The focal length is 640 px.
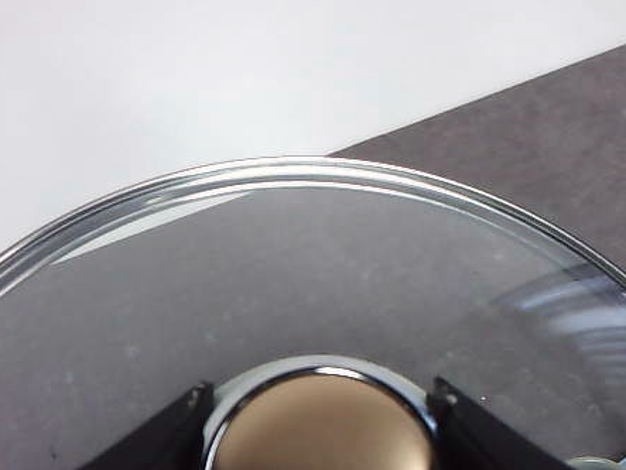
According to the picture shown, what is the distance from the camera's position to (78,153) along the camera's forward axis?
737mm

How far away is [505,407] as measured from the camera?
52.1cm

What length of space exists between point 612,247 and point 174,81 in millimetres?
518

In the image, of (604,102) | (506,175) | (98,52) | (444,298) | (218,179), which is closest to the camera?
(218,179)

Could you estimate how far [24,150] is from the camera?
710 millimetres

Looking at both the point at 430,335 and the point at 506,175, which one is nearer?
the point at 430,335

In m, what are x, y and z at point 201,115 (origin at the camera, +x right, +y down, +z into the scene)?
(-0.133, -0.143, 0.775)

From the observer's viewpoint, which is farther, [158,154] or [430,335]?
[158,154]

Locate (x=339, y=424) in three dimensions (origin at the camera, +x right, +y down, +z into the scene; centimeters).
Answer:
(0.4, 3.1, 10.4)

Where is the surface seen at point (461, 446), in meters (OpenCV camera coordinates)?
(0.024, 0.035, 0.104)

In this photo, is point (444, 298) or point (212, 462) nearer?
point (212, 462)

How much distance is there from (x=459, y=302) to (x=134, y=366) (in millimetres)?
309

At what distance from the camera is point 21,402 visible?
563mm

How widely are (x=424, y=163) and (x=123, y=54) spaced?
0.39 meters

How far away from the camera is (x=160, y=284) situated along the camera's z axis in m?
0.66

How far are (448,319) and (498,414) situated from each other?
0.328 ft

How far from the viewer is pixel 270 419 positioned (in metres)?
0.11

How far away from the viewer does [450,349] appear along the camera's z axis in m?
0.56

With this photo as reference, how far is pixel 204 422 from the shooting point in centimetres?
11.5

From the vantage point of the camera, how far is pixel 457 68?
895 millimetres

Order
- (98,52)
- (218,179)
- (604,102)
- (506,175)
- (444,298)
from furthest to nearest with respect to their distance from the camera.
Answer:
(604,102)
(506,175)
(98,52)
(444,298)
(218,179)

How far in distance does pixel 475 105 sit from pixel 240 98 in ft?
1.17

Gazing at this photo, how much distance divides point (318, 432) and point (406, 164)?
0.77 metres
